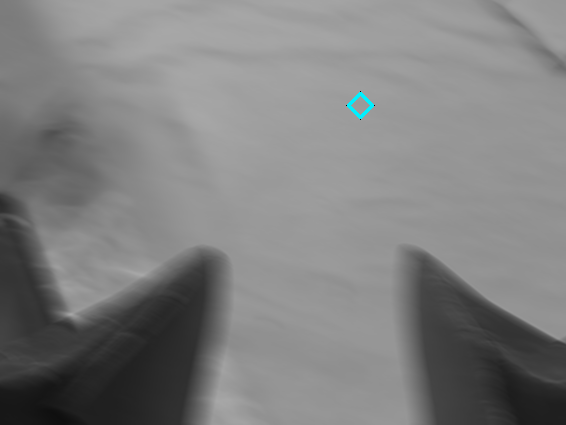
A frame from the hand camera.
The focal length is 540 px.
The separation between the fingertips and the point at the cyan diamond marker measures 25 cm.
